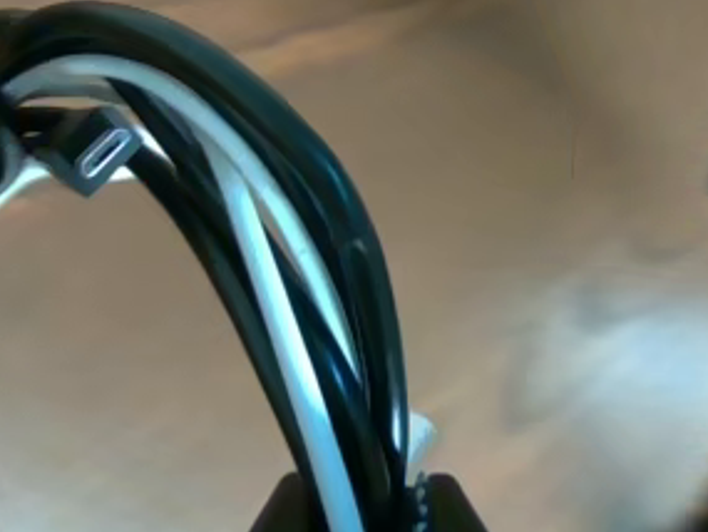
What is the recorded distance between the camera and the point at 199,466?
329mm

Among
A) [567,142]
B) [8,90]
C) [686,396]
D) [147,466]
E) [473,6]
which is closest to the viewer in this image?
[8,90]

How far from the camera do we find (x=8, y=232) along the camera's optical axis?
0.948 ft

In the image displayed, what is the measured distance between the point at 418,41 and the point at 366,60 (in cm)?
4.0

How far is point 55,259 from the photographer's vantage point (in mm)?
298

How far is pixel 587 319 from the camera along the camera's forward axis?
1.637 ft

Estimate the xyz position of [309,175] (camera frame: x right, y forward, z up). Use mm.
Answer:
(-5, 88, 10)

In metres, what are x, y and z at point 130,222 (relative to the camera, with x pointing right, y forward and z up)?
(-0.087, 0.317, 0.017)

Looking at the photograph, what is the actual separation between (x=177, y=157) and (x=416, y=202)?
0.325m

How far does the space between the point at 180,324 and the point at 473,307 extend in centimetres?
17.2

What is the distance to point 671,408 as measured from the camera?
551 millimetres

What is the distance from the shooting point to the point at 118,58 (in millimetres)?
97

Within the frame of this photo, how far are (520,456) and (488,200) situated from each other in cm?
14.4

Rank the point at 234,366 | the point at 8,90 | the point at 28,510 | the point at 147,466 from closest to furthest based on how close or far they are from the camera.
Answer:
1. the point at 8,90
2. the point at 28,510
3. the point at 147,466
4. the point at 234,366

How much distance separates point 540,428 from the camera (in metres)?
0.462

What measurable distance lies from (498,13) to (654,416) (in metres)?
0.283

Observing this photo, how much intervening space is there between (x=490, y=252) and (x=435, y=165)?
6.0 centimetres

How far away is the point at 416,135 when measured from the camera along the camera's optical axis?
417mm

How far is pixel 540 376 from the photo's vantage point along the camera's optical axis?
1.527ft

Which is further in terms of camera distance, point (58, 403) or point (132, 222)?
point (132, 222)

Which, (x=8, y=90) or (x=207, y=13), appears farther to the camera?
(x=207, y=13)

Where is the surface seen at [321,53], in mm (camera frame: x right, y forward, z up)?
(-15, 383, 102)

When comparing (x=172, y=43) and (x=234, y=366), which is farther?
(x=234, y=366)
